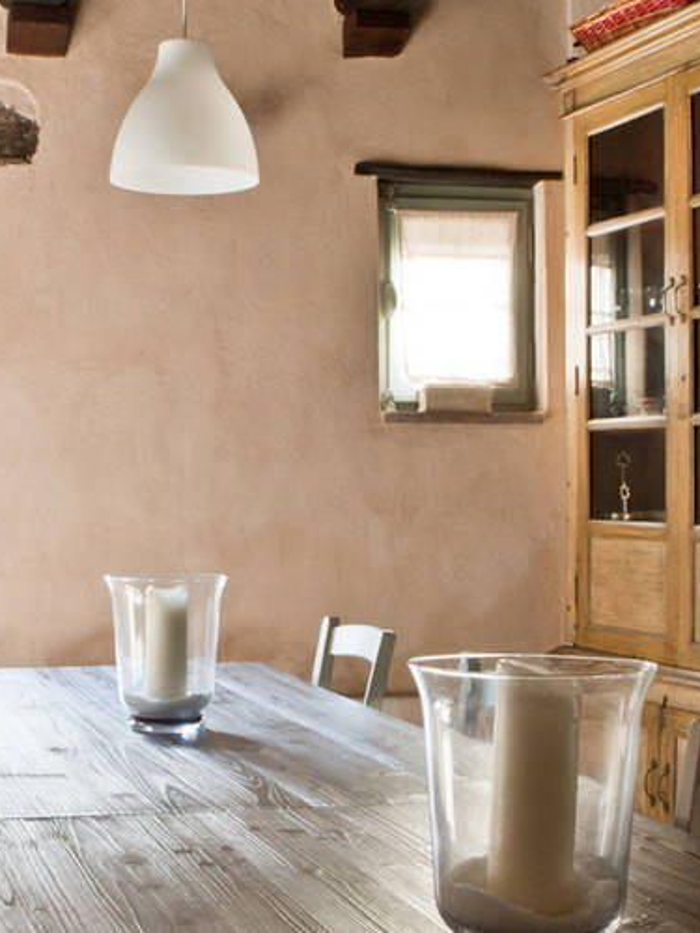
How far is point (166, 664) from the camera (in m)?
2.410
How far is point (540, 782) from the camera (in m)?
1.236
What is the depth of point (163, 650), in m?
2.396
